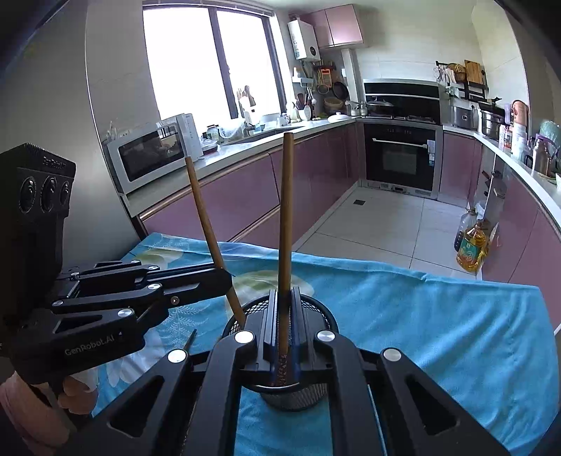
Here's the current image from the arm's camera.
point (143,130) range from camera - 68.1 cm
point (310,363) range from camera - 6.9 cm
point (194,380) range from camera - 6.2 cm
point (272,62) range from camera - 173.2 cm
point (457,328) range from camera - 19.0 cm
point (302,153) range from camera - 132.1 cm
